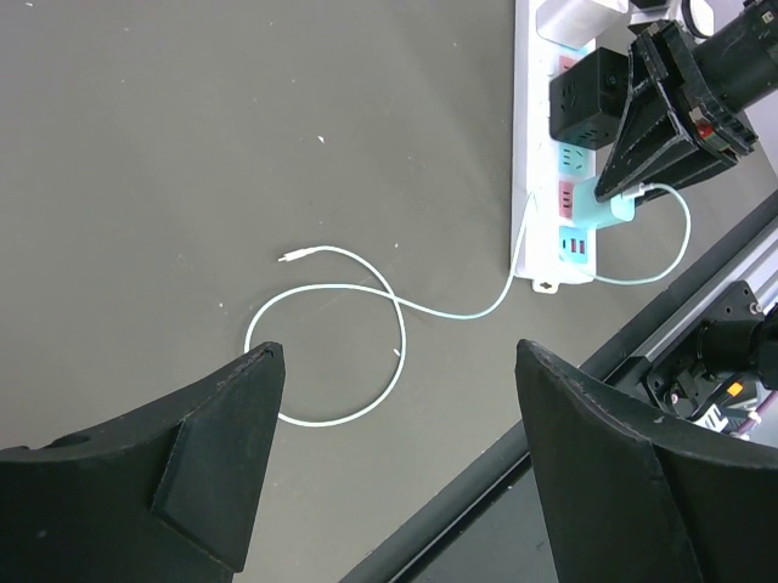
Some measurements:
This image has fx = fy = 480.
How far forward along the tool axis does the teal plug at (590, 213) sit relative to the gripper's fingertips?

236 mm.

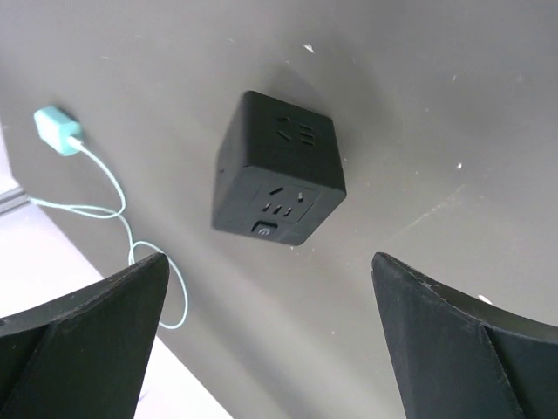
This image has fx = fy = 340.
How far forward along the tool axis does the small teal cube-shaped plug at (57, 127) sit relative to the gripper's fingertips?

244 mm.

